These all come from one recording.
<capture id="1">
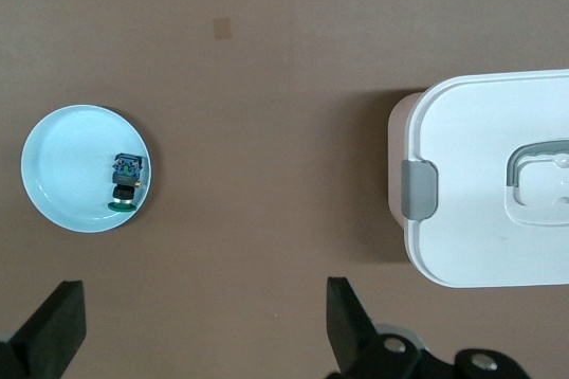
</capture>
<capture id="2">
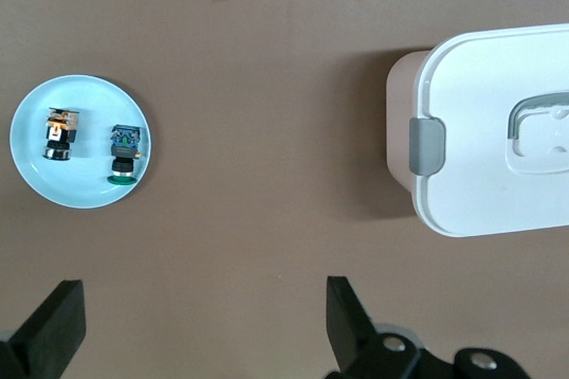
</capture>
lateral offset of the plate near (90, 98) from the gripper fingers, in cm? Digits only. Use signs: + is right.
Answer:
-18.6
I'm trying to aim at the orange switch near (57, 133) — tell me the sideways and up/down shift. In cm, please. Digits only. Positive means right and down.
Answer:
-21.8, -2.6
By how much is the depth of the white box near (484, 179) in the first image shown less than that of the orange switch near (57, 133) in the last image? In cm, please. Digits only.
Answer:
9.5
